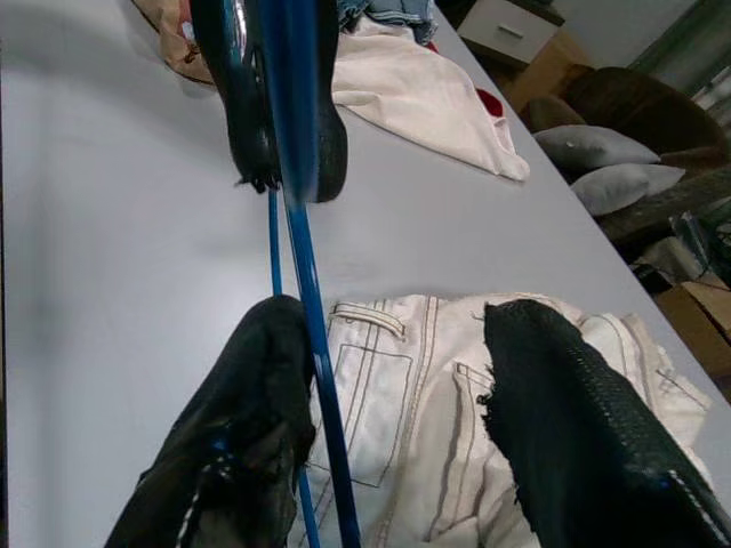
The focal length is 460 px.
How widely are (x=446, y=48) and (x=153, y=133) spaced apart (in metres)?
0.578

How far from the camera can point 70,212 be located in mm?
289

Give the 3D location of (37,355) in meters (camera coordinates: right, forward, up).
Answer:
(-0.164, 0.235, -0.042)

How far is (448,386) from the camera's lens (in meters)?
0.307

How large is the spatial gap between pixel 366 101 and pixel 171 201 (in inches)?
10.86

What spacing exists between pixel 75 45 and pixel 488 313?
1.449ft

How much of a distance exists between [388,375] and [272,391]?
0.223 meters

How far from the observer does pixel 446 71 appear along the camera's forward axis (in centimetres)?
65.7

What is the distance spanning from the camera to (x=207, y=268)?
30.8 cm

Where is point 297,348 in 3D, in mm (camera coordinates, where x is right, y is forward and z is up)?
(-11, 82, -14)

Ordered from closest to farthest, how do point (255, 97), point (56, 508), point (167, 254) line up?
point (255, 97)
point (56, 508)
point (167, 254)

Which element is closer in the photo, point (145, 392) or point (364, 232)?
point (145, 392)

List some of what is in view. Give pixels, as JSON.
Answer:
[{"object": "blue wire", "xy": [324, 376]}]

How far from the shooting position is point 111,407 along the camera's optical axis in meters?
0.236

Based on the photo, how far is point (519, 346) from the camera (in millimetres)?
86

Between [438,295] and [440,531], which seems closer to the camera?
[440,531]

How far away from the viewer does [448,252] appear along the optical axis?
44.0 centimetres

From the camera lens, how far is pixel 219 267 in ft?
1.026
